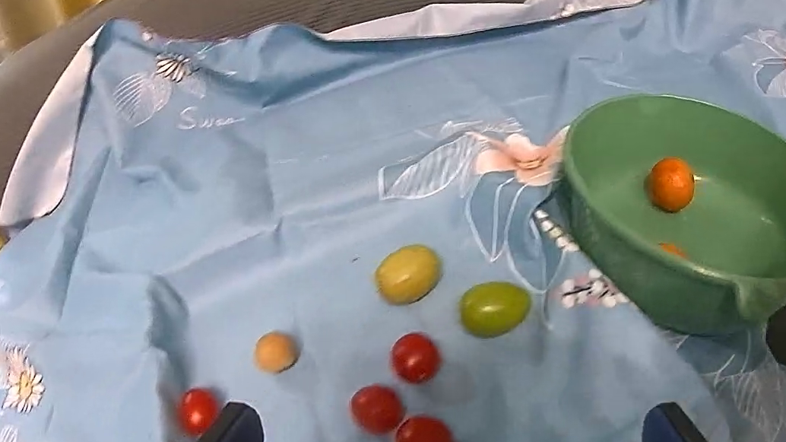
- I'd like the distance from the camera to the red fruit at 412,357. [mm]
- 261 mm
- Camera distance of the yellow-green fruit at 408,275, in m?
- 0.295 m
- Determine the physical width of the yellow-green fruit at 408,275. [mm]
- 44 mm
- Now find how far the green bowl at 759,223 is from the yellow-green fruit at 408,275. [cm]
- 28.8 cm
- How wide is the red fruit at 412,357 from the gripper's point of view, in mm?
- 29 mm
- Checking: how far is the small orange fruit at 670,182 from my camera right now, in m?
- 0.336 m
